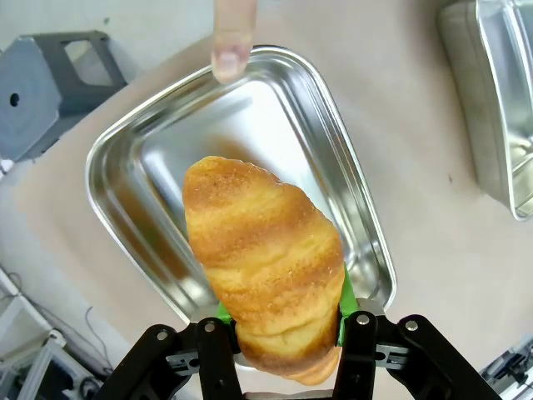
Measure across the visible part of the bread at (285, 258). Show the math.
Actual span ~ 5.2 cm
Edge pixels: (215, 293), (337, 233)
Apparent span = sqrt((337 - 215)**2 + (293 - 233)**2) = 136 px
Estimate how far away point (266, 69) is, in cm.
16.9
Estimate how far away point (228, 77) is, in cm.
11.9
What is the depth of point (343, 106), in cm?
18.8
